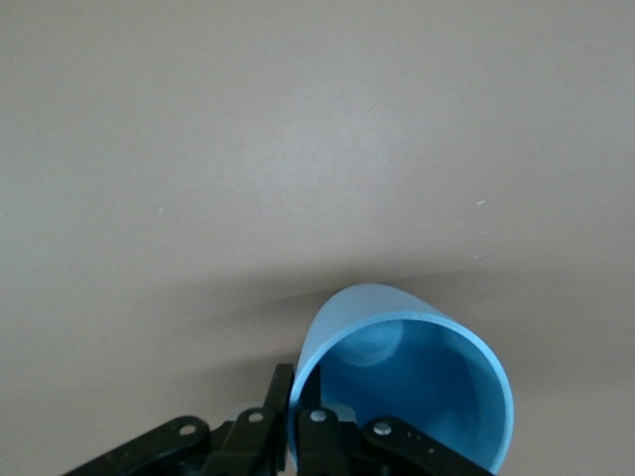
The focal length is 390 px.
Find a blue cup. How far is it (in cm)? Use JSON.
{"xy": [393, 357], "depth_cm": 22.9}
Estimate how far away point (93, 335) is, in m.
0.241
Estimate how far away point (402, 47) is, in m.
0.219
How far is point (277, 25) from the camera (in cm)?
22.0
